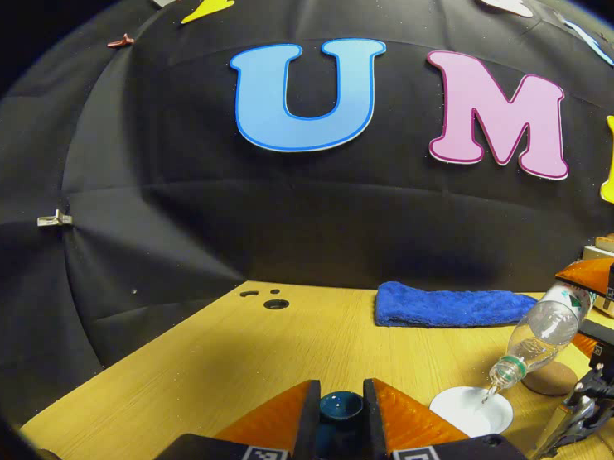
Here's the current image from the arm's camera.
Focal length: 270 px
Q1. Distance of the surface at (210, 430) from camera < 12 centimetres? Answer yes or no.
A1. No

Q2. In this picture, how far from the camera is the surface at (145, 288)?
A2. Approximately 58.2 centimetres

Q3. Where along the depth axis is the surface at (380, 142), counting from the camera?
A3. Approximately 48.0 centimetres

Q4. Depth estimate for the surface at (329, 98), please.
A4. Approximately 47.4 centimetres

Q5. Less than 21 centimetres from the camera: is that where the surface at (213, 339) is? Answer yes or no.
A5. No

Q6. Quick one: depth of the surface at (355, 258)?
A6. Approximately 57.1 centimetres

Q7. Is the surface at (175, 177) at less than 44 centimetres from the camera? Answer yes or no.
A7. No

